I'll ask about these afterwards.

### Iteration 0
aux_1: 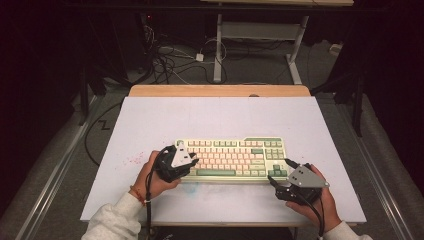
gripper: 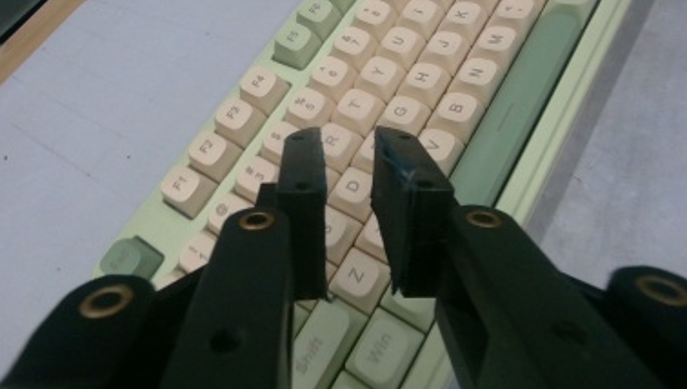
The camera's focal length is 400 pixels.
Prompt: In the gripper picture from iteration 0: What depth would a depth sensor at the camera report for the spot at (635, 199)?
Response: ~15.4cm

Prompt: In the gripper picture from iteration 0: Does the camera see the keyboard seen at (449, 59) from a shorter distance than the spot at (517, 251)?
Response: no


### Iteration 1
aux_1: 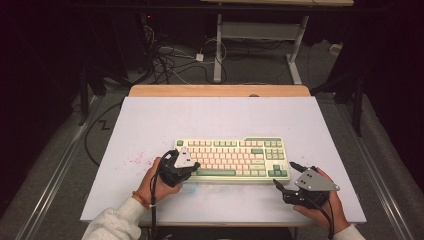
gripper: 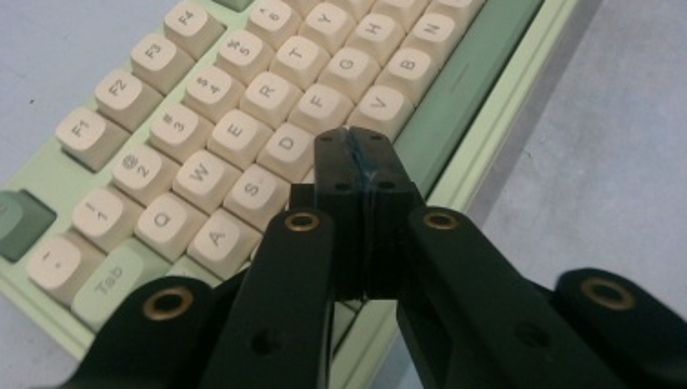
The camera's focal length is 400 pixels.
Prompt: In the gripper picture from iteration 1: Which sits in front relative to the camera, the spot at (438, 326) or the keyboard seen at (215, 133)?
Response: the spot at (438, 326)


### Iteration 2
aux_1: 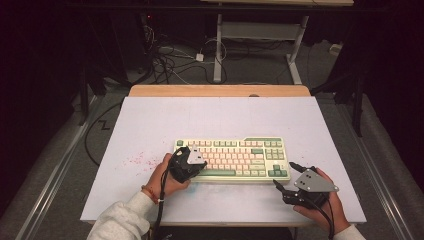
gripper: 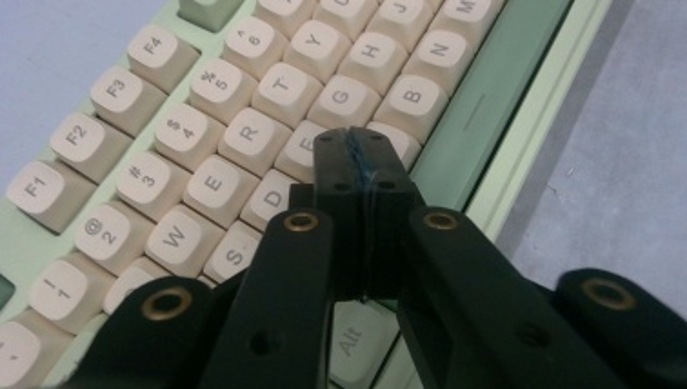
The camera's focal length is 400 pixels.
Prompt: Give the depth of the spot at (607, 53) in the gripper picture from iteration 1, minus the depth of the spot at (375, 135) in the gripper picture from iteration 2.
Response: 5.9cm

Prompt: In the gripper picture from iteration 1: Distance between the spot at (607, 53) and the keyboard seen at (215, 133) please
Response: ~16.2cm

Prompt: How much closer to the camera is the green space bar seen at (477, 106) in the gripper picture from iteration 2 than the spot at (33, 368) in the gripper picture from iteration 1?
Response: 2.3cm

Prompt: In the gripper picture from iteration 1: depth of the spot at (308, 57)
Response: ~14.3cm

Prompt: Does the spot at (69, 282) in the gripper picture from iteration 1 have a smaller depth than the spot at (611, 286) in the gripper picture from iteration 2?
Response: no

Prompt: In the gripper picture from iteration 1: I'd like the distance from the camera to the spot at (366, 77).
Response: ~14.0cm

